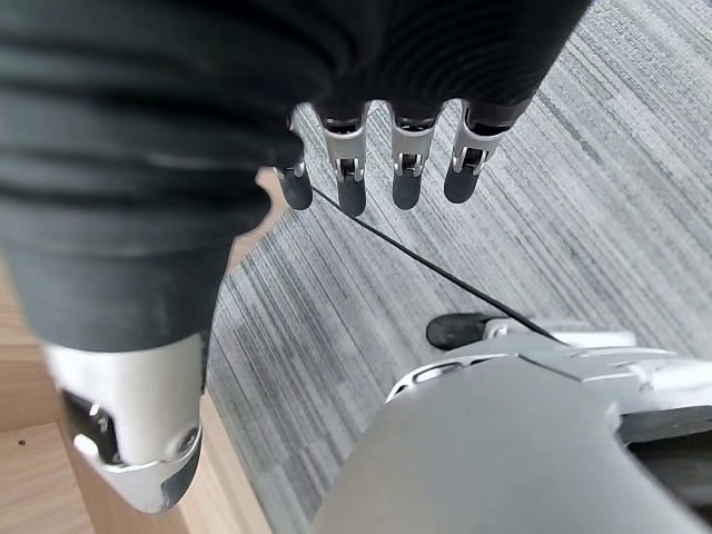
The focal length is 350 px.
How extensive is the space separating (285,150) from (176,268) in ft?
0.100

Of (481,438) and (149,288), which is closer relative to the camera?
(149,288)

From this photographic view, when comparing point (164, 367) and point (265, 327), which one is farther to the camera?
point (265, 327)

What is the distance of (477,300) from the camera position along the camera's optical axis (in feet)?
1.858

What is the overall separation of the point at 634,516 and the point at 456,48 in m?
0.098

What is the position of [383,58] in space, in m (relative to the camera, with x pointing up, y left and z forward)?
(0.040, -0.008, 0.063)

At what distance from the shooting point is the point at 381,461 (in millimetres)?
116

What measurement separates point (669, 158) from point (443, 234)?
0.334 metres

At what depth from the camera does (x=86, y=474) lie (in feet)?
2.137

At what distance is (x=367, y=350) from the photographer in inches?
24.07

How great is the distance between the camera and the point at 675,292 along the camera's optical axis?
1.592 feet

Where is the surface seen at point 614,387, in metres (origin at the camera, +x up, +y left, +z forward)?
(-0.038, -0.100, 0.127)

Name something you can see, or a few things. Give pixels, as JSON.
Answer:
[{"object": "carpet", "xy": [579, 167]}]

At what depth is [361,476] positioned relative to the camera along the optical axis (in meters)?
0.115

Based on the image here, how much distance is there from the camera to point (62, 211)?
0.179 feet

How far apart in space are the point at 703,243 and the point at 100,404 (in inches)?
27.47

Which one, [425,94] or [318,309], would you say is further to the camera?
[318,309]

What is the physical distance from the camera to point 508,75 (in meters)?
0.071
